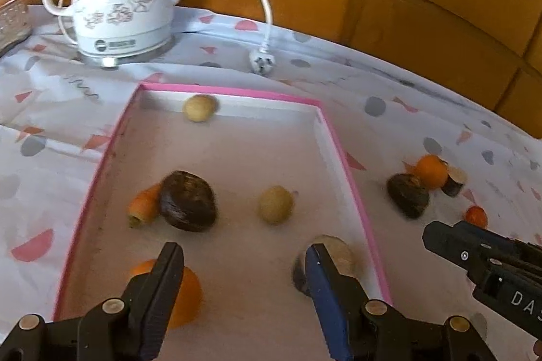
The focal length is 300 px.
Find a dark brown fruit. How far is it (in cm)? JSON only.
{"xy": [189, 200], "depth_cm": 18.2}
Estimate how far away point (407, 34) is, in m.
0.419
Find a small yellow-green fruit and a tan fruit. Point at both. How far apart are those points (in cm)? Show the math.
Small yellow-green fruit: at (275, 204), depth ≈ 20.4 cm
Tan fruit: at (200, 108), depth ≈ 27.2 cm
Gap in the image plane ≈ 10.3 cm
Depth gap = 27.2 - 20.4 = 6.8 cm
Total distance = √(gap in the image plane² + depth gap²) = √(10.3² + 6.8²) = 12.3 cm
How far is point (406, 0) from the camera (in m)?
0.380
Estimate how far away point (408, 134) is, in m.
0.347
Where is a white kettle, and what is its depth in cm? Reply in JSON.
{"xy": [122, 4], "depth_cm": 29.9}
